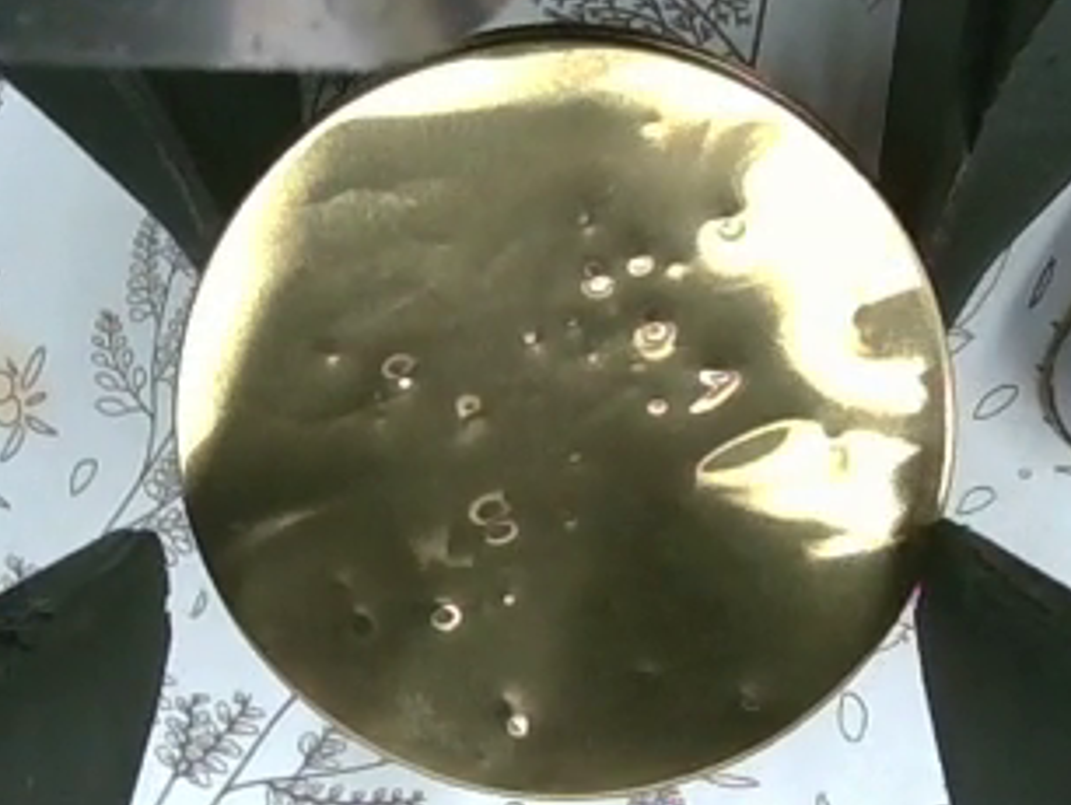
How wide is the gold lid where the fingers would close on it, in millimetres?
80
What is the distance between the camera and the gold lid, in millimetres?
140
